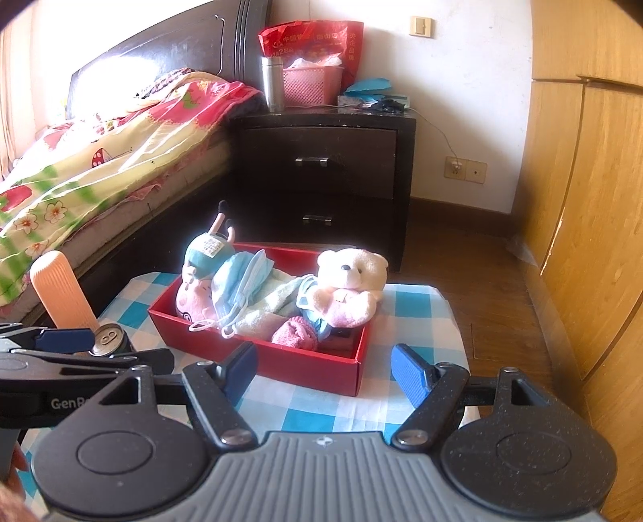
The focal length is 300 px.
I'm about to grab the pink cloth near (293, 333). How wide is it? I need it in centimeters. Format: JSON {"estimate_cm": 4.5}
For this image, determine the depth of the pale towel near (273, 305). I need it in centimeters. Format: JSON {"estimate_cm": 36.3}
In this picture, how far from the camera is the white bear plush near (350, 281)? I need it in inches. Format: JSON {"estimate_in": 12.9}
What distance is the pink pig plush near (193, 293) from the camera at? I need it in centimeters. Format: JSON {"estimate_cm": 36.8}
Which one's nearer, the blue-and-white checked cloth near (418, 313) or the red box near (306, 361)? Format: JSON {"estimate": "red box"}
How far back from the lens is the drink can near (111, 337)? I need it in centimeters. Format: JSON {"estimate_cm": 28.0}
